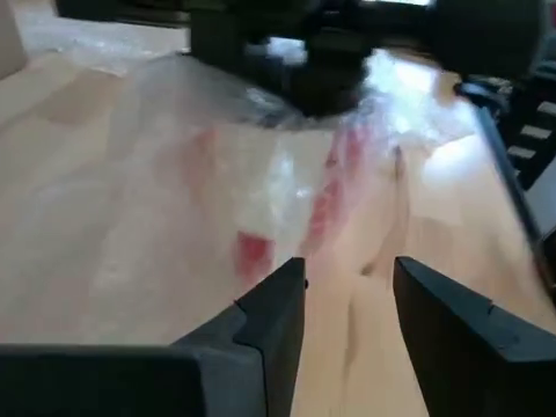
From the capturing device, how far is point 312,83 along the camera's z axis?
16.0cm

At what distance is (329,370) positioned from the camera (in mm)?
187

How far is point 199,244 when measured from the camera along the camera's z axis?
236 mm

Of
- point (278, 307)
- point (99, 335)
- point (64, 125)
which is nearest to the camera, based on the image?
point (278, 307)

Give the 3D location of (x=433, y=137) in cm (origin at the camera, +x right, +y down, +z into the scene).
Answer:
(16.6, -7.6, 38.8)

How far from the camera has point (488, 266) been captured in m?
0.256

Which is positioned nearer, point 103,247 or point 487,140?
point 103,247

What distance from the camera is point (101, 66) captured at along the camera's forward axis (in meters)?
0.380

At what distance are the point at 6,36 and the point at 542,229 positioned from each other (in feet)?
1.573

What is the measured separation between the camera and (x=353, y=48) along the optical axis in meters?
0.152

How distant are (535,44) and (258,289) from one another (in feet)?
0.406

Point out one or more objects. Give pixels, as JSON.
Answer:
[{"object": "bubble-wrapped mug", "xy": [314, 202]}]

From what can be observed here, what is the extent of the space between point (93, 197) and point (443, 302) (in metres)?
0.237

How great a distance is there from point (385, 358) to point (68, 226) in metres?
0.198

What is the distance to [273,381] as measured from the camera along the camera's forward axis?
0.068 metres

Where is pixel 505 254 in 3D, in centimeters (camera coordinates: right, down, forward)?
(17.2, 3.4, 26.9)

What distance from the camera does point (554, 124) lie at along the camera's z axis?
578mm

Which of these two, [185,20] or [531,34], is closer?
[531,34]
